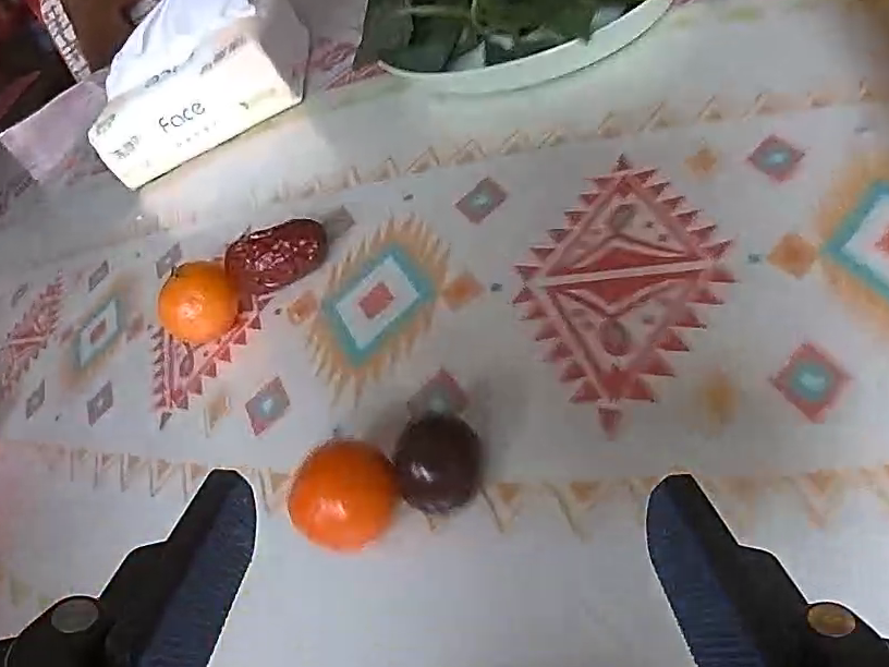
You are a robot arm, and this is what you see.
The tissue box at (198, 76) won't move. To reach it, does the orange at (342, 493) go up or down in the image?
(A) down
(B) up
B
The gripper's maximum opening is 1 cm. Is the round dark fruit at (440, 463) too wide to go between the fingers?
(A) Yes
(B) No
A
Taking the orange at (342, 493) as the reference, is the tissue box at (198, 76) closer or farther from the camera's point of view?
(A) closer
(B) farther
B
